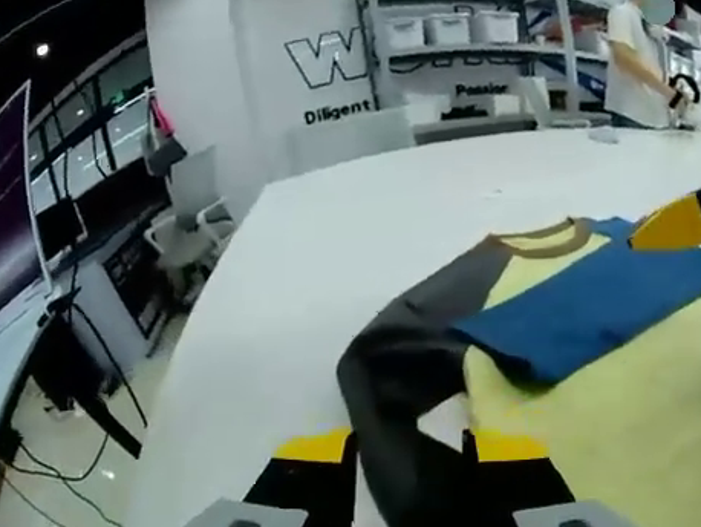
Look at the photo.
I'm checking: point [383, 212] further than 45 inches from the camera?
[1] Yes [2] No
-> [2] No
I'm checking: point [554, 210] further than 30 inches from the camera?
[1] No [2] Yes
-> [1] No
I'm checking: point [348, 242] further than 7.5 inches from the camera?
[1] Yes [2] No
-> [1] Yes
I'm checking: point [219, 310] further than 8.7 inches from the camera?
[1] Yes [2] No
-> [1] Yes
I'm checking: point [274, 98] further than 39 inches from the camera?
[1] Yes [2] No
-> [1] Yes
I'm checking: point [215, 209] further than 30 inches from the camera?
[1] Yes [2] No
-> [1] Yes
